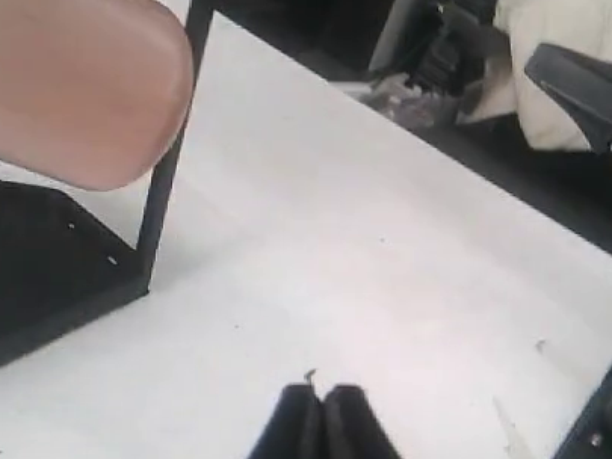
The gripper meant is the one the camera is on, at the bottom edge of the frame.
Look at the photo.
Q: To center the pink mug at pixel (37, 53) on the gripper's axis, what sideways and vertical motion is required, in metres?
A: Left: 0.094 m and up: 0.043 m.
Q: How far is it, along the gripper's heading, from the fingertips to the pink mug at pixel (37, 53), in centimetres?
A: 15.3 cm.
